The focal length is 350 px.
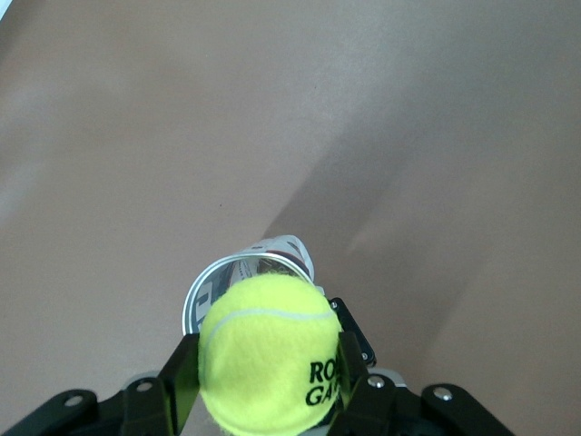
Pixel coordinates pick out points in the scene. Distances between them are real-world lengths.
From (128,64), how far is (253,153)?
0.170 m

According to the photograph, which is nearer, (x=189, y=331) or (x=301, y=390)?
(x=301, y=390)

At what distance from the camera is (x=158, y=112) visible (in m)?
0.387

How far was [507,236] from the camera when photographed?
39.3cm

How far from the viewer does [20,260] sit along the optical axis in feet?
1.275

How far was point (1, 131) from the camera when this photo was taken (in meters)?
0.385

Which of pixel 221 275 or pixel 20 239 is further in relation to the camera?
pixel 20 239

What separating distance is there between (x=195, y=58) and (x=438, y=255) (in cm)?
34.8

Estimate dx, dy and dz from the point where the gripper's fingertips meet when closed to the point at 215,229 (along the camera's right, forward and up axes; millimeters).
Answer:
(-75, 227, 49)

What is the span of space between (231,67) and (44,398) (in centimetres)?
42.7

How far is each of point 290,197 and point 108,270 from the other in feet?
0.718

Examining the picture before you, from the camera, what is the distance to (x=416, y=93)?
388 millimetres

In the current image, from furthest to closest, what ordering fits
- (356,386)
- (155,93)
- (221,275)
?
(155,93) > (221,275) > (356,386)

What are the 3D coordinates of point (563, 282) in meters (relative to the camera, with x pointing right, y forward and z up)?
(0.307, 0.394, -0.072)

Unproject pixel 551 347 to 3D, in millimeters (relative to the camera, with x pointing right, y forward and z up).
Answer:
(295, 396, -146)

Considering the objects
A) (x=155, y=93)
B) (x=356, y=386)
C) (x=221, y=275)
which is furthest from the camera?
(x=155, y=93)

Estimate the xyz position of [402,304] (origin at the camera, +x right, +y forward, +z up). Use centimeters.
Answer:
(12.4, 39.4, -9.6)

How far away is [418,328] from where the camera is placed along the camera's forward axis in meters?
0.395

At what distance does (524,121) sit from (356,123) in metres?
0.189

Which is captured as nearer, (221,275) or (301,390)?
(301,390)

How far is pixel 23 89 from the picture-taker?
38.4 centimetres

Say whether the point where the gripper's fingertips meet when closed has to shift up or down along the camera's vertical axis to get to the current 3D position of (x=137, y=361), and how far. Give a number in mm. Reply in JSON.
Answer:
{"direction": "down", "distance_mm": 101}

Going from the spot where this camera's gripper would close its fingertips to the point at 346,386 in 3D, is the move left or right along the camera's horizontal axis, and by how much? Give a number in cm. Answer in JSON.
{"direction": "right", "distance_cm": 3.0}

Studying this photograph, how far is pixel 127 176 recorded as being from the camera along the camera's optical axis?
1.273ft

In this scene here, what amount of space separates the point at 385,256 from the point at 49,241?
0.376 meters

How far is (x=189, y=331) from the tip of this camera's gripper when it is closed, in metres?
0.052

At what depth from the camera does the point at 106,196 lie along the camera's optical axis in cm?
38.8
